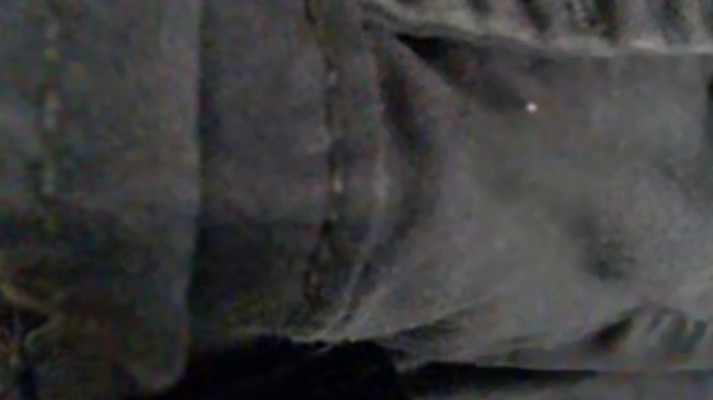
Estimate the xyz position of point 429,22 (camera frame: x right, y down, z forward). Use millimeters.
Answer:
(11, -26, 89)

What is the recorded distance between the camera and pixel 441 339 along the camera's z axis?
0.102m

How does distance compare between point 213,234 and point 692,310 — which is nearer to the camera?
point 213,234

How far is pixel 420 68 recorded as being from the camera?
0.090 metres

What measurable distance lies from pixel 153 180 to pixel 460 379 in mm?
69

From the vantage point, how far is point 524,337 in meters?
0.110

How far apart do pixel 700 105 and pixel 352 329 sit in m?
0.080

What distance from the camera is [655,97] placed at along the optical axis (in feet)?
0.364

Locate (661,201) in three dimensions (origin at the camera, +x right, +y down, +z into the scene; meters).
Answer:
(0.053, 0.000, 0.110)

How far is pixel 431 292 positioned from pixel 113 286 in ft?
0.145

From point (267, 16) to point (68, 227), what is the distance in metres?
0.034

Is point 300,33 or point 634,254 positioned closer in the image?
point 300,33

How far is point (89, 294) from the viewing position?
7.5 cm

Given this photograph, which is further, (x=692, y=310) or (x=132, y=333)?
(x=692, y=310)

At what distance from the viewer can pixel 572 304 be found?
10.9 cm

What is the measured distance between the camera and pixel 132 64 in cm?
6.9

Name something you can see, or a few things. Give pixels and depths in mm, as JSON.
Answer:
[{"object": "shorts", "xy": [509, 163], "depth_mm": 96}]

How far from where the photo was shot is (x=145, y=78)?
0.229 ft
